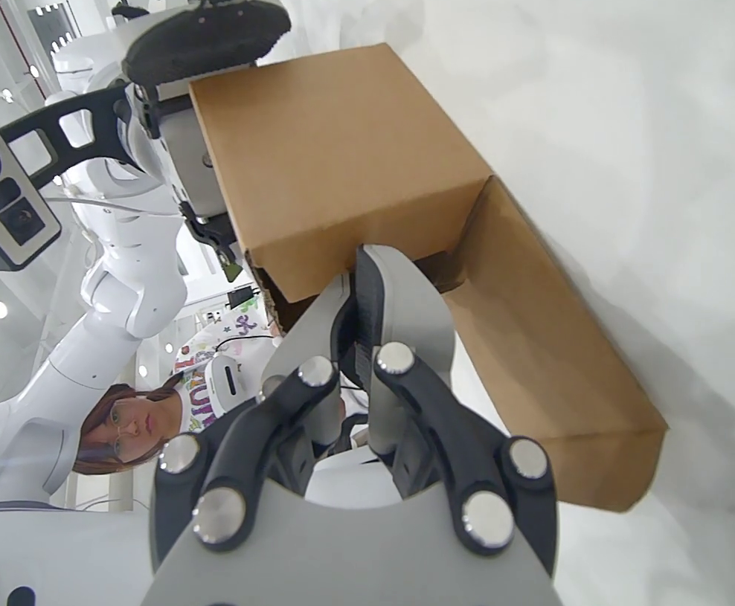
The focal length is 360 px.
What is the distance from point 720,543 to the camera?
7.8cm

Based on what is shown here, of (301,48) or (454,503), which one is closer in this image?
(454,503)

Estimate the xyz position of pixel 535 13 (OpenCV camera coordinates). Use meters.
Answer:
(0.037, -0.064, 0.069)

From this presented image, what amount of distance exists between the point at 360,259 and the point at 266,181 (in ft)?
0.122

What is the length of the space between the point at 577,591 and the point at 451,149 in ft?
0.645

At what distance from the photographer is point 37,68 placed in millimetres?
5405

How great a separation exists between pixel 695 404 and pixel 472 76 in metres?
0.099

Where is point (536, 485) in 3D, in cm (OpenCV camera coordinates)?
(3.1, 3.3, 6.6)

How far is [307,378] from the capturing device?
0.272 ft

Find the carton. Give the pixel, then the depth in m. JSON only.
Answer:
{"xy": [342, 160], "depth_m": 0.110}

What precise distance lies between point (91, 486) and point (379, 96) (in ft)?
17.679

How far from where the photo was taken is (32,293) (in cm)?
497.2

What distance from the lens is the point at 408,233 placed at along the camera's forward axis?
0.119 meters

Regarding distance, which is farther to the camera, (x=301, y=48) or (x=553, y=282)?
(x=301, y=48)

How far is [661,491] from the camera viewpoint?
91mm

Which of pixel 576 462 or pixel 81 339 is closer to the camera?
pixel 576 462

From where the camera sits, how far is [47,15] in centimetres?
489.6

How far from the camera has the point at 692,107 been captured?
0.168 ft
